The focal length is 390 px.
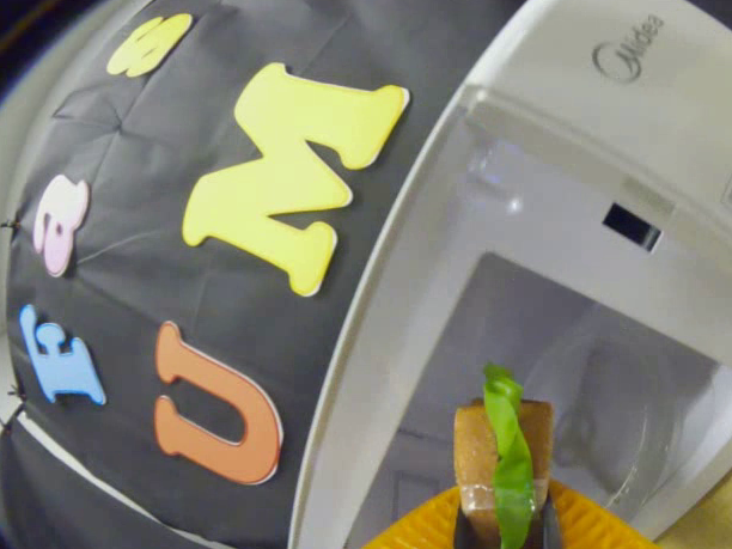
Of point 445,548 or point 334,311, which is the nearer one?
point 445,548

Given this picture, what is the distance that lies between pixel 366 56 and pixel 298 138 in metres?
0.173

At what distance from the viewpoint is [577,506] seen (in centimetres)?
8.2

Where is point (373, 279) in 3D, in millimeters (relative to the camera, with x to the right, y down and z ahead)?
(2, 2, 112)

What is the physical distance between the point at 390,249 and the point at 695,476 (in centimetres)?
23.0

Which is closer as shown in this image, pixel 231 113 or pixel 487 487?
pixel 487 487

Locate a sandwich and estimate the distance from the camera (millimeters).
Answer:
[502,458], 92 millimeters

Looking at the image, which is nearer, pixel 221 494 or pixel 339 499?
pixel 339 499

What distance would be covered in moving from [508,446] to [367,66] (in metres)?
0.589

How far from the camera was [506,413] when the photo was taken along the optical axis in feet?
0.321

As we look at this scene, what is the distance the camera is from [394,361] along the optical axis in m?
0.119

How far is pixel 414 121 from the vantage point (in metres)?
0.501

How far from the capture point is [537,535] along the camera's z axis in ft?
0.259

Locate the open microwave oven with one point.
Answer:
(677, 171)

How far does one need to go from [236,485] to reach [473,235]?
719mm

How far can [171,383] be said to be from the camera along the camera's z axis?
0.597 metres

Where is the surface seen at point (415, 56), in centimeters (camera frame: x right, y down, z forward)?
(3.8, -37.0, 48.2)

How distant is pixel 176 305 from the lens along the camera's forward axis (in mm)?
592

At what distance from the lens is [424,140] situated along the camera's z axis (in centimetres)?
50.2
